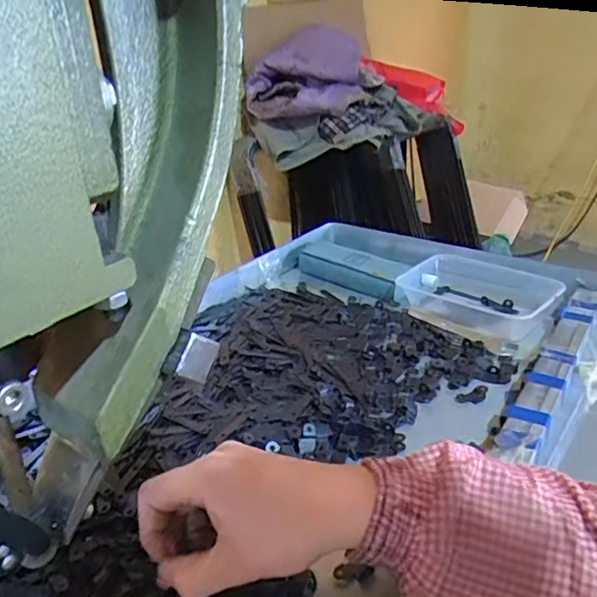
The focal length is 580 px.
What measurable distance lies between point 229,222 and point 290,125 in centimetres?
32.4

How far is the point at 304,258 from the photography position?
0.774 metres

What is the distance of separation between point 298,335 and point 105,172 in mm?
431

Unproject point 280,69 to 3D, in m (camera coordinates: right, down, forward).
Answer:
(-0.046, -0.602, 1.530)

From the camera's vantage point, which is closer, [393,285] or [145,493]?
[145,493]

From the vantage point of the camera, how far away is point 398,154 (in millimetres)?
1541

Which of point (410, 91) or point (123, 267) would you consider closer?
point (123, 267)

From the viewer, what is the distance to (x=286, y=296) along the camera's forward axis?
716 millimetres

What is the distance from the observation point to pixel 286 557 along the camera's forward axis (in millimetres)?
304

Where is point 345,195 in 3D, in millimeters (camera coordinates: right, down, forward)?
(136, -300, 1692)

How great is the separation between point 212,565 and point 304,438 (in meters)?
0.171

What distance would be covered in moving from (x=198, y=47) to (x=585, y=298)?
546 millimetres

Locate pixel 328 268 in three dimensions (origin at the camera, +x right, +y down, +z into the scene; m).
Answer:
(0.038, -0.038, 0.750)

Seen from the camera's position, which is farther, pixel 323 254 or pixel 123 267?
pixel 323 254

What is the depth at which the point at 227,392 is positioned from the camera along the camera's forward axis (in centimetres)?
52.2

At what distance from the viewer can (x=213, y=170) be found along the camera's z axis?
245 millimetres

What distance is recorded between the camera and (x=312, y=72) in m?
1.499

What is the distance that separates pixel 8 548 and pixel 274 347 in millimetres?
359

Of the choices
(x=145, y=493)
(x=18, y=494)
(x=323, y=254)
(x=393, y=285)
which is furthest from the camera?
(x=323, y=254)

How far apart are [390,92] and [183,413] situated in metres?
1.211

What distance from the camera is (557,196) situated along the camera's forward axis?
2528mm

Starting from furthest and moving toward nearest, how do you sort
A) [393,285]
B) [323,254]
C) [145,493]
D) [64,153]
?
[323,254], [393,285], [145,493], [64,153]

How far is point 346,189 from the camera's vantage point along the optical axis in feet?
5.462
